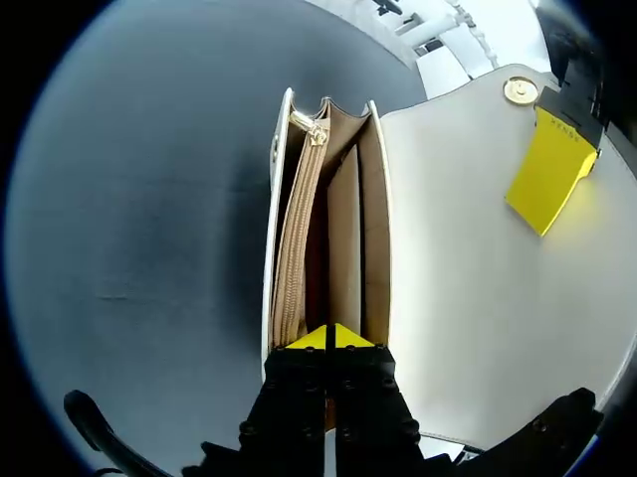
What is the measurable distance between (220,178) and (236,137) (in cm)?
4.7

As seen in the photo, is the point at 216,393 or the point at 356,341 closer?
the point at 356,341

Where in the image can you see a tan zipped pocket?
(296, 239)

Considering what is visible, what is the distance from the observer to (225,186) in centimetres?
17.0

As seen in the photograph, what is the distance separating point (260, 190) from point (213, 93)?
0.422ft

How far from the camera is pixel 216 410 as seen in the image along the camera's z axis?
143 millimetres

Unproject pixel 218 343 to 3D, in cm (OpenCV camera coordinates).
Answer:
(-10.2, 8.8, 15.8)

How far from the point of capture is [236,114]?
172 millimetres

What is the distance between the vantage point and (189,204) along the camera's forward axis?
15.0 centimetres

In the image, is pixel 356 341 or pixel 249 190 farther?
pixel 249 190

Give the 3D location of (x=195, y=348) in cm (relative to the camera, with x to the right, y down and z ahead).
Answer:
(-12.1, 9.1, 14.5)

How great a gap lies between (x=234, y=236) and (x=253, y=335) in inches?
3.76

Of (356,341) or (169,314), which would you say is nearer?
(356,341)

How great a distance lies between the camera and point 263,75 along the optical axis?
186 mm

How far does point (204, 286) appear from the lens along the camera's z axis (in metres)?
0.156

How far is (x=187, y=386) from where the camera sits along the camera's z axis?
5.21 inches

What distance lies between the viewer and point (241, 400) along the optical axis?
16.2cm

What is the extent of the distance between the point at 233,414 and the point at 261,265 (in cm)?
17.1
